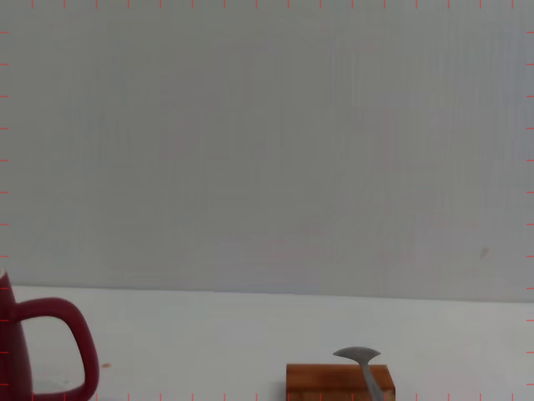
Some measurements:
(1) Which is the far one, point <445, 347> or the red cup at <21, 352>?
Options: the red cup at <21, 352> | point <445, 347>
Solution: point <445, 347>
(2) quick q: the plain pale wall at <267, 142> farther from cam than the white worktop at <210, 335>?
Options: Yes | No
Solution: Yes
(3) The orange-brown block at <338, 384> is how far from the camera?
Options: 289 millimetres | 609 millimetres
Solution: 289 millimetres
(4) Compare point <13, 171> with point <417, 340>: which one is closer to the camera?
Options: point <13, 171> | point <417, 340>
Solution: point <417, 340>
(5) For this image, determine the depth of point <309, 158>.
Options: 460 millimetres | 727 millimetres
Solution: 460 millimetres
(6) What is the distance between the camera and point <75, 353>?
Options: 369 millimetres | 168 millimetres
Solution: 369 millimetres
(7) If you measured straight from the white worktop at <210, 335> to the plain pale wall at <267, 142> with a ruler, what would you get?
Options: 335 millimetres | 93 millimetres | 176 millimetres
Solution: 176 millimetres
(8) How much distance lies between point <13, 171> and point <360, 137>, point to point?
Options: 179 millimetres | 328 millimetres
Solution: 328 millimetres
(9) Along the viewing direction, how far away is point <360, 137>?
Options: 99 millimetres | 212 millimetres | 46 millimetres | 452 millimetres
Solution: 452 millimetres
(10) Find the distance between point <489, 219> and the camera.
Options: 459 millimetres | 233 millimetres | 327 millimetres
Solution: 459 millimetres
